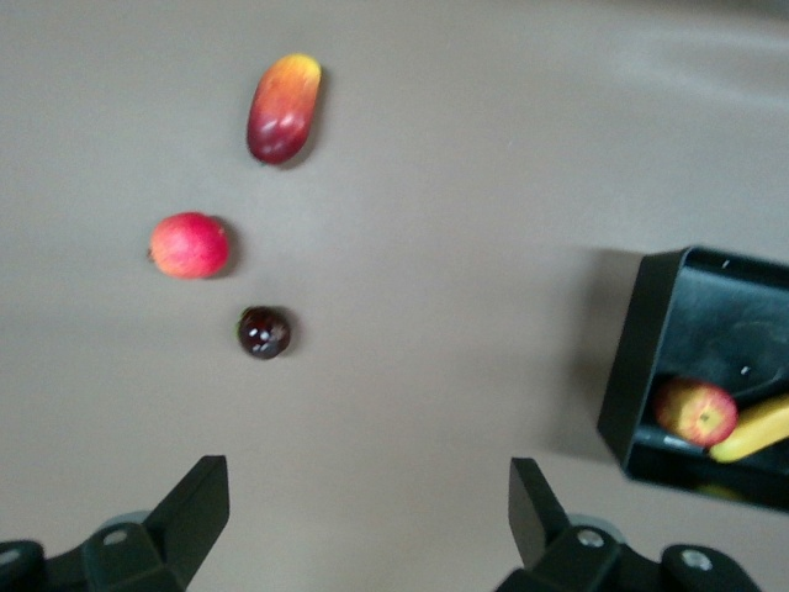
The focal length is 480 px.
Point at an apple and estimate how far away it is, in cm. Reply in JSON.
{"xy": [694, 410], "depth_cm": 49.5}
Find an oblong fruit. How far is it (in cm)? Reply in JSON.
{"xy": [286, 93], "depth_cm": 49.4}
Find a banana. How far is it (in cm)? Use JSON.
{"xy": [762, 424], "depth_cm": 51.1}
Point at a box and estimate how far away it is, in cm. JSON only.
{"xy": [708, 311], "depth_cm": 55.0}
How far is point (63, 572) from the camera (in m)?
0.100
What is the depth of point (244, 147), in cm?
55.5
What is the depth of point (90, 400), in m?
0.602
